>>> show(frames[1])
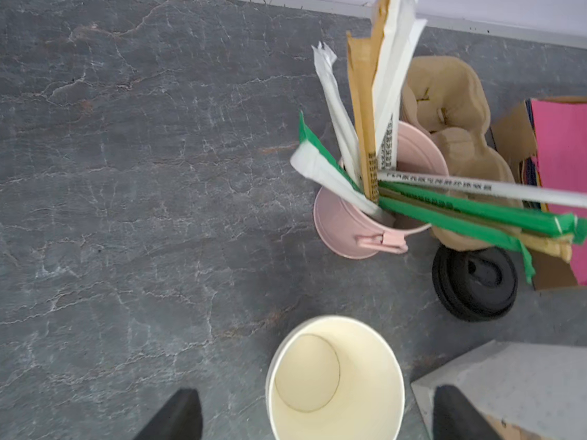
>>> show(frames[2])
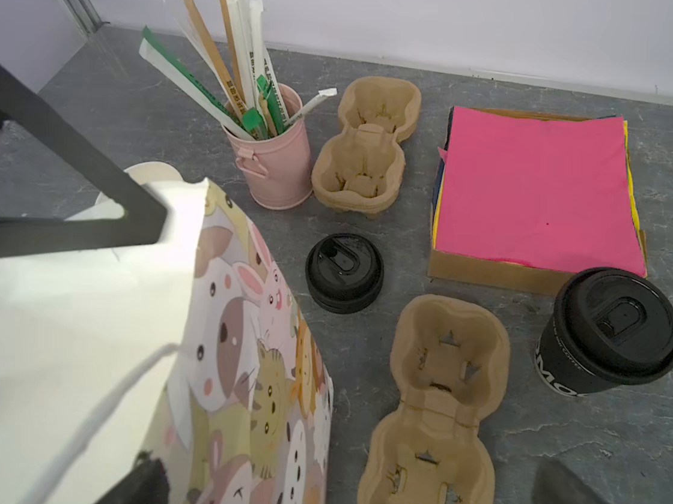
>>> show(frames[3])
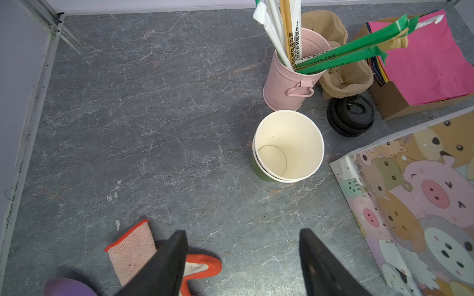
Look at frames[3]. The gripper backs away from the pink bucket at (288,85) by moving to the left.
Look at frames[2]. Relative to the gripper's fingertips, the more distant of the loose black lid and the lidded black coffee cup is the loose black lid.
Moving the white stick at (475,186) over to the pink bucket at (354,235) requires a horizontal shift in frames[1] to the left.
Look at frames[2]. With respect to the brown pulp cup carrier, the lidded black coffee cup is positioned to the right in the frame.
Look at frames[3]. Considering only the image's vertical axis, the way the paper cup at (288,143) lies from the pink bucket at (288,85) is down.
